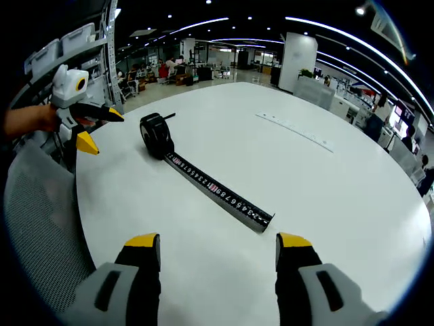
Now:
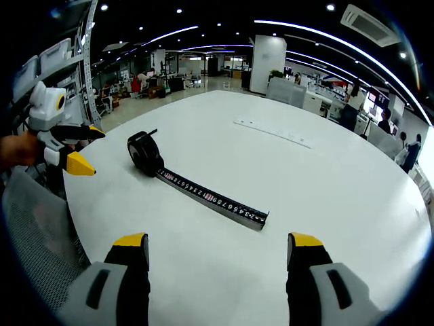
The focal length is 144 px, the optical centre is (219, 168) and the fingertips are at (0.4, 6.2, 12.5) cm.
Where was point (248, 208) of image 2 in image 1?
[253, 206]
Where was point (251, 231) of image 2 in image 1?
[252, 232]
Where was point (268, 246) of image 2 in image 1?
[268, 249]
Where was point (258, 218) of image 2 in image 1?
[261, 219]
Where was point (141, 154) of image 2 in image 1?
[151, 135]
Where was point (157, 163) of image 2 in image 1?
[167, 146]
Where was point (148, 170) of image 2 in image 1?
[157, 152]
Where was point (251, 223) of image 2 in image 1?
[253, 224]
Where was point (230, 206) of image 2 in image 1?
[234, 201]
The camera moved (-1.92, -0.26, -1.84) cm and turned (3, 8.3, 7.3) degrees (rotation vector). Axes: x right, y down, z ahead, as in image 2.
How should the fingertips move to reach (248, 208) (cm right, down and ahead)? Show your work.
In image 1: (253, 206)
Lens distortion: small
Corrected for the turn = (253, 206) rotated by (-3, -8.3, -7.3) degrees = (237, 210)
Parallax in x = 237 - 248 = -11 px
Pixels from centre = 237 - 219 = 18 px
Depth = (focal length * move right - pixels from centre * move ahead) / parallax = (144 * (-1.92) - 18 * (-1.84)) / (-11) = (-276.48 - (-33.12)) / (-11) = -243.36 / (-11) = 22.1 cm
Right of the camera ≈ 4.7 cm
Down from the camera ≈ 6.5 cm
Offset = (right, down, depth) - fingertips = (4.7, 6.5, 22.1) - (0.4, 6.2, 12.5) = (4.3, 0.3, 9.6) cm
If I closed now, would that point be between the fingertips? no
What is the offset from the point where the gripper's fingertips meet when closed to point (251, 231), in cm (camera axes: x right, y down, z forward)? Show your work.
In image 1: (252, 232)
Lens distortion: small
Corrected for the turn = (252, 232) rotated by (-3, -8.3, -7.3) degrees = (239, 236)
Parallax in x = 239 - 251 = -12 px
Pixels from centre = 239 - 219 = 20 px
Depth = (focal length * move right - pixels from centre * move ahead) / parallax = (144 * (-1.92) - 20 * (-1.84)) / (-12) = (-276.48 - (-36.8)) / (-12) = -239.68 / (-12) = 20.0 cm
Right of the camera ≈ 4.9 cm
Down from the camera ≈ 9.5 cm
Offset = (right, down, depth) - fingertips = (4.9, 9.5, 20.0) - (0.4, 6.2, 12.5) = (4.5, 3.3, 7.5) cm
If I closed now, would that point be between the fingertips? no
